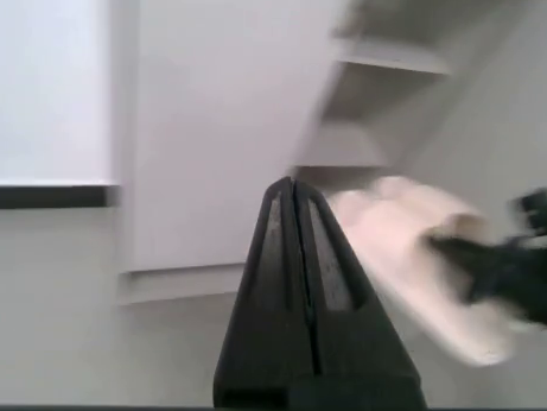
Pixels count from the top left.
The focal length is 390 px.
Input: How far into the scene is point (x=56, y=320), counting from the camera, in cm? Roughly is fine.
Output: Roughly 69 centimeters from the viewpoint.
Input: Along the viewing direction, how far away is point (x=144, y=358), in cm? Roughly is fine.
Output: Looks like 68 centimeters.
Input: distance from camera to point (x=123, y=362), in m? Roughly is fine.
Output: Depth: 0.66 meters.
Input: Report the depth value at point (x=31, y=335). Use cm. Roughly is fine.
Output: 66 centimeters or so.
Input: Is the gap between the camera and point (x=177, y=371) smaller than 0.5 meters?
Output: No
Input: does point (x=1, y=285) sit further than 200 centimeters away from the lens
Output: No
